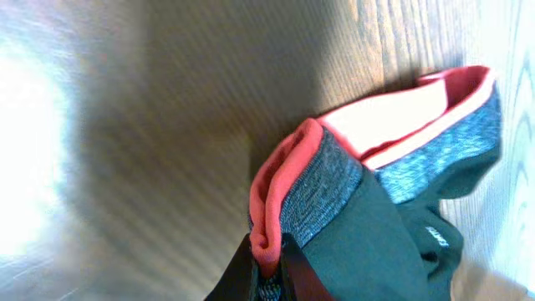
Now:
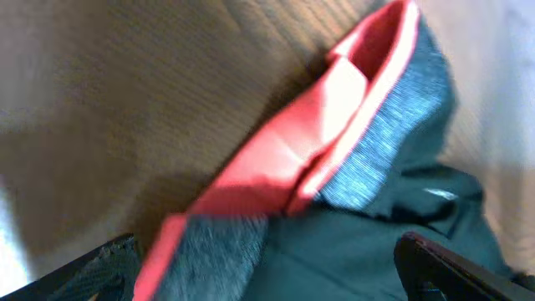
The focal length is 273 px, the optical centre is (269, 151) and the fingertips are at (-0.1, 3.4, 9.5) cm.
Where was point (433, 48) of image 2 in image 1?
[497, 109]
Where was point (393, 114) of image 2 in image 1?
[458, 136]
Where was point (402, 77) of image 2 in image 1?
[475, 112]
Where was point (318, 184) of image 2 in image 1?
[380, 162]
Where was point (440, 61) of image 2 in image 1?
[498, 119]
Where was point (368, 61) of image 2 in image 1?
[451, 92]
